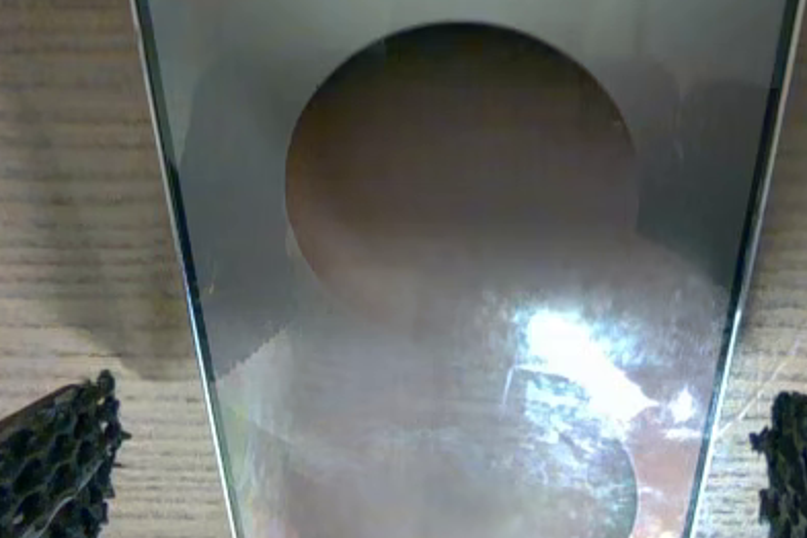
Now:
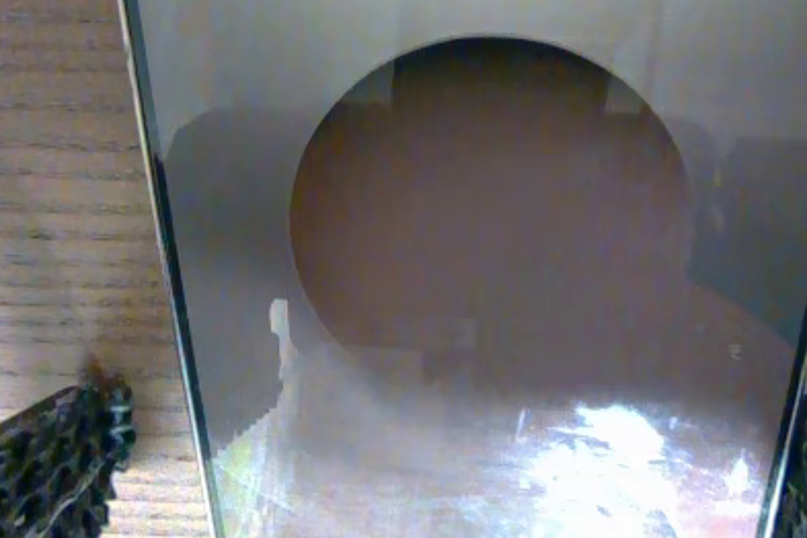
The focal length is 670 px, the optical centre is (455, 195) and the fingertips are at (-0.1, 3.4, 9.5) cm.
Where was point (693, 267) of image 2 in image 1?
[639, 224]
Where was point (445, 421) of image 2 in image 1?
[425, 364]
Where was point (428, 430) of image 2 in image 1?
[410, 372]
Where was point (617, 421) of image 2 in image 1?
[575, 358]
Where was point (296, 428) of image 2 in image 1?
[293, 370]
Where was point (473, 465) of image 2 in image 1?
[450, 400]
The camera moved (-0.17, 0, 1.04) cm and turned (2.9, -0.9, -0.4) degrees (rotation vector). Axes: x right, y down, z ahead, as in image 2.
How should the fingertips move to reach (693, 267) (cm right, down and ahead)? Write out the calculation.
Same point in image 1: (639, 224)
Lens distortion: small
Without the rotation = (639, 224) rotated by (-2.9, 0.9, 0.4) degrees = (651, 260)
Parallax in x = 651 − 693 = -42 px
Pixels from centre = 651 − 455 = 196 px
Depth = (focal length × move right − pixels from centre × move ahead) ÷ parallax = (670 × (-0.17) − 196 × 1.04) ÷ (-42) = (-113.9 − 203.84) ÷ (-42) = -317.74 ÷ (-42) = 7.6 cm
Right of the camera = (x − centre x) × depth ÷ focal length = (693 − 455) × 7.6 ÷ 670 = 2.7 cm
Down from the camera = (y − centre y) × depth ÷ focal length = (267 − 195) × 7.6 ÷ 670 = 0.8 cm
From the fingertips = (right, down, depth) − fingertips = (2.7, 0.8, 7.6) − (-0.1, 3.4, 9.5) = (2.8, -2.6, -1.9) cm
Would the fingertips close on that exact spot? no
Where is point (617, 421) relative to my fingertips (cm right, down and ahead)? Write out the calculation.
Same point in image 1: (575, 358)
Lens distortion: small
Without the rotation = (575, 358) rotated by (-2.9, 0.9, 0.4) degrees = (586, 396)
Parallax in x = 586 − 617 = -31 px
Pixels from centre = 586 − 455 = 131 px
Depth = (focal length × move right − pixels from centre × move ahead) ÷ parallax = (670 × (-0.17) − 131 × 1.04) ÷ (-31) = (-113.9 − 136.24) ÷ (-31) = -250.14 ÷ (-31) = 8.1 cm
Right of the camera = (x − centre x) × depth ÷ focal length = (617 − 455) × 8.1 ÷ 670 = 2.0 cm
Down from the camera = (y − centre y) × depth ÷ focal length = (421 − 195) × 8.1 ÷ 670 = 2.7 cm
From the fingertips = (right, down, depth) − fingertips = (2.0, 2.7, 8.1) − (-0.1, 3.4, 9.5) = (2.1, -0.7, -1.4) cm
Would the fingertips close on that exact spot? maybe
